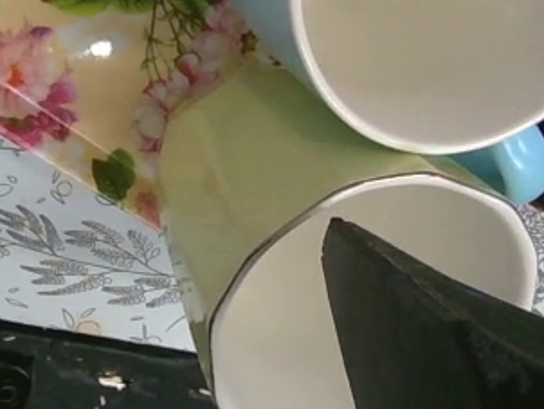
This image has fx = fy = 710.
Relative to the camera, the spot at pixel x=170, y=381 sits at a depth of 32.2 cm.
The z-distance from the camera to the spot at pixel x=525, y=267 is 18.3 cm.
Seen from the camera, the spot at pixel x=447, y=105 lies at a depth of 17.8 cm.
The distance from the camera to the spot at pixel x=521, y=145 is 18.4 cm.
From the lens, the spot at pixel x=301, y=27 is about 14.4 cm away.
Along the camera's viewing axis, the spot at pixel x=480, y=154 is 18.6 cm out.
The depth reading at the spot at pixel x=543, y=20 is 17.8 cm.
